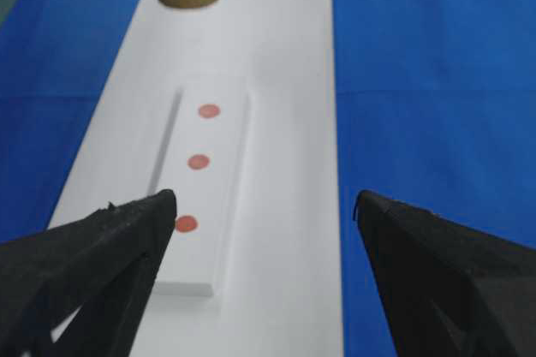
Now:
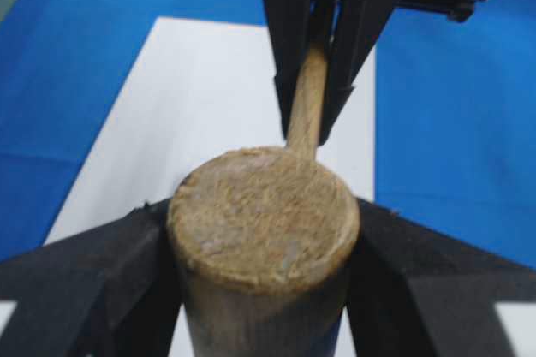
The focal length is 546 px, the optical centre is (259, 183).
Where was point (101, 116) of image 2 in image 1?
[110, 63]
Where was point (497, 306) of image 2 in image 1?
on the gripper
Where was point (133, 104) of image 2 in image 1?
[135, 51]
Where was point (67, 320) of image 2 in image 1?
on the gripper
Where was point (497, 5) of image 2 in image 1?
out of view
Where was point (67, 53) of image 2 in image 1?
[75, 19]
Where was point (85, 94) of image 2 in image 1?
[95, 48]
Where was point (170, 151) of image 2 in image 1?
[170, 81]
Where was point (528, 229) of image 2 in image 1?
[462, 107]
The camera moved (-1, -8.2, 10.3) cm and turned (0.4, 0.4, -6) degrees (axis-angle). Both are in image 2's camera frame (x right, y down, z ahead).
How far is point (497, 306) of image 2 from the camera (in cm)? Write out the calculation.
In image 1: it moves with the camera, so can't triangulate
Estimated depth ≈ 8.3 cm
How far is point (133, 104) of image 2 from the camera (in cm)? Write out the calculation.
In image 1: (135, 51)
Lens distortion: small
Without the rotation = (135, 51) rotated by (-0.4, -0.4, 6) degrees = (145, 42)
Shift in y = 42 - 104 = -62 px
Pixels from centre = 42 - 183 = -141 px
Depth = (focal length · move down - pixels from centre · move ahead) / shift = (546 · (-8.2) - (-141) · 10.3) / (-62) = (-4477.2 - (-1452.3)) / (-62) = -3024.9 / (-62) = 48.8 cm
